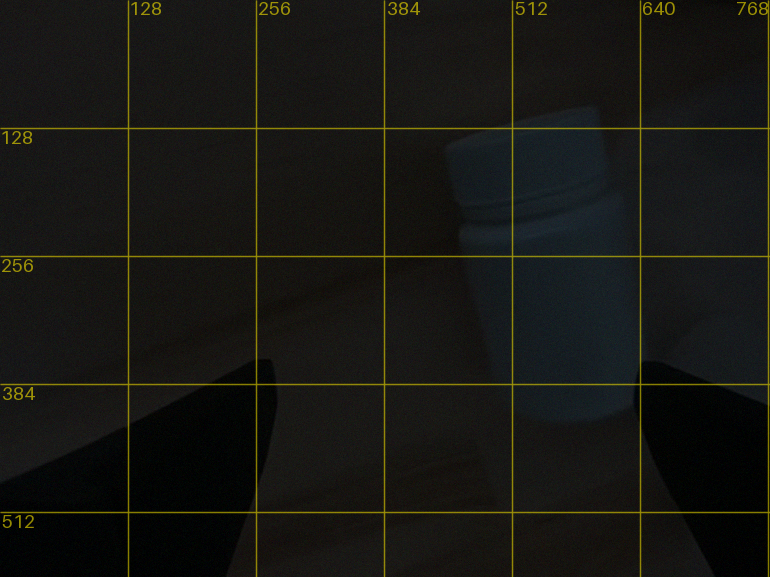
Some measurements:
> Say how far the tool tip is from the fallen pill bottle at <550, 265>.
approximately 38 mm
